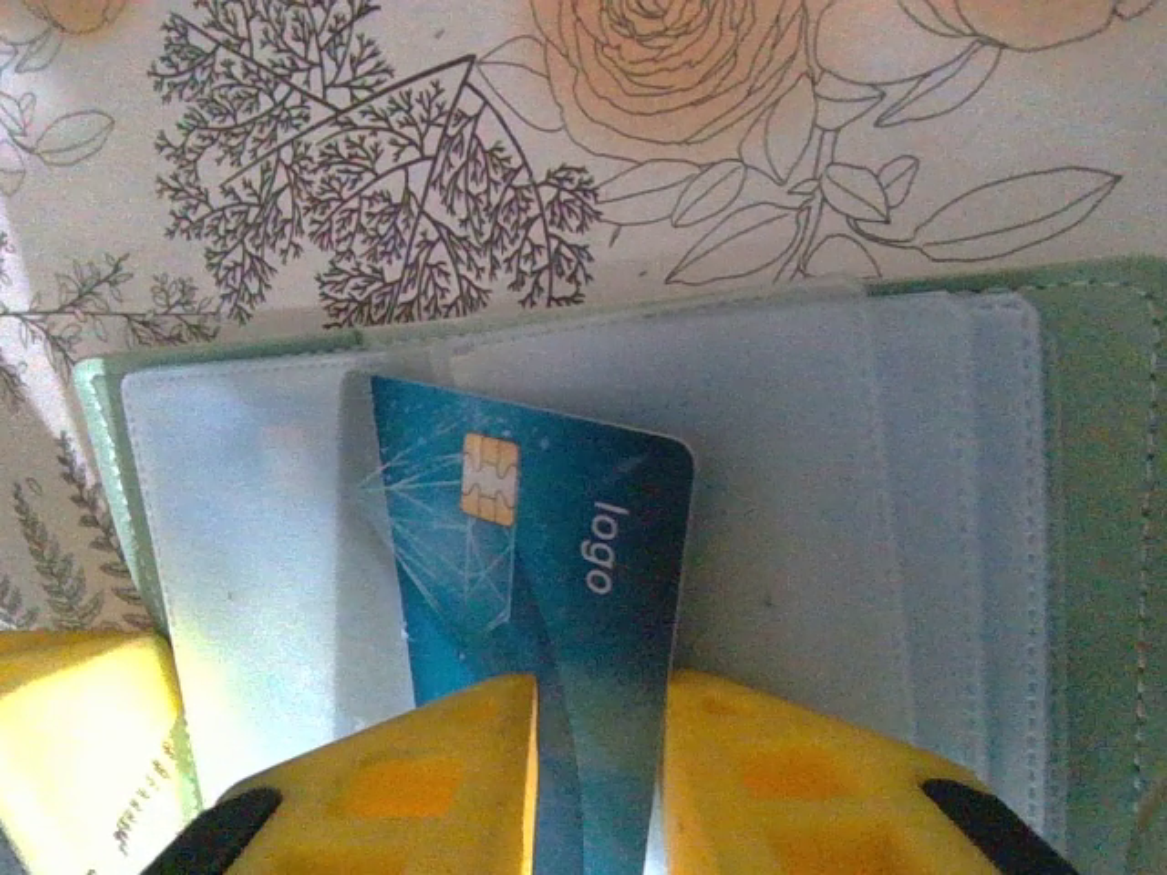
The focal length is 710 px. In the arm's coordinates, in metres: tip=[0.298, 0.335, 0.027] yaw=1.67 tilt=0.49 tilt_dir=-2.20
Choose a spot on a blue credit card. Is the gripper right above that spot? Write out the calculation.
Blue credit card: pixel (537, 520)
Going straight down, the gripper lands at: (597, 708)
Error right in the picture ≈ -0.008 m
Error up in the picture ≈ 0.025 m
Picture right, in the arm's axes = (cos(yaw), sin(yaw)) = (cos(1.67), sin(1.67)) = (-0.099, 0.995)
Picture up, in the arm's axes = (-sin(yaw), cos(yaw)) = (-0.995, -0.099)
Move = error right * picture right + error up * picture up = -0.008 * (-0.099, 0.995) + 0.025 * (-0.995, -0.099) = (-0.024, -0.010) m
Goal = tip + move = (0.298, 0.335) + (-0.024, -0.010) = (0.274, 0.325) m
Distance to move = sqrt((-0.024)^2 + (-0.010)^2) = 0.026 m
Lined up (within 0.02 m)? 0.026 >= 0.02, so no
